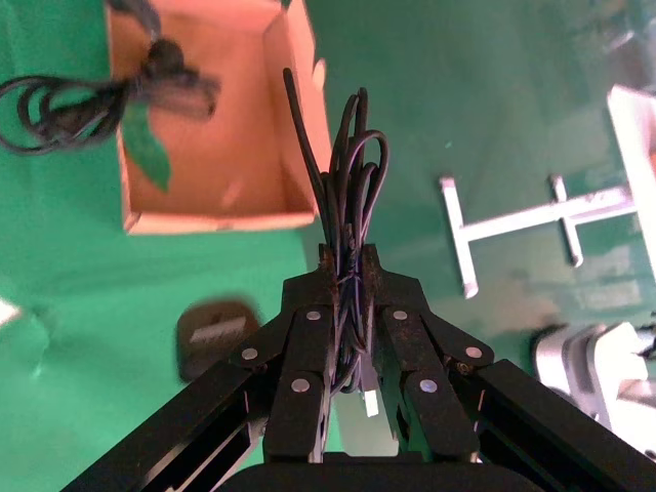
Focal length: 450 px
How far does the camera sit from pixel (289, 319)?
0.114 m
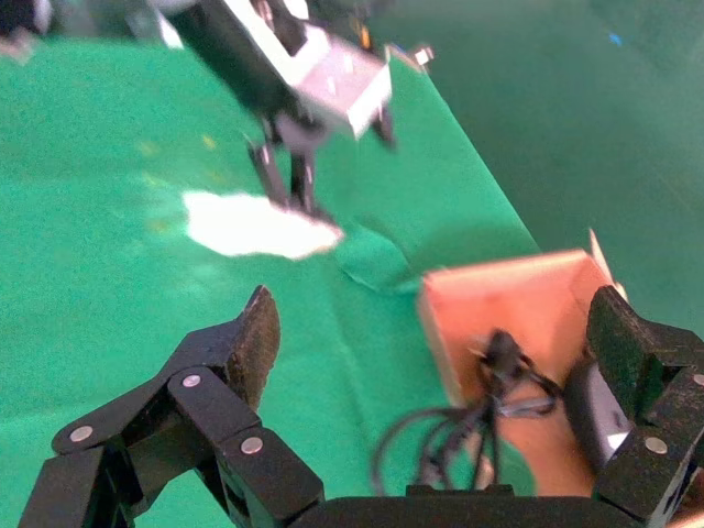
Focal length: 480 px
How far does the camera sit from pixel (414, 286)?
0.475 m
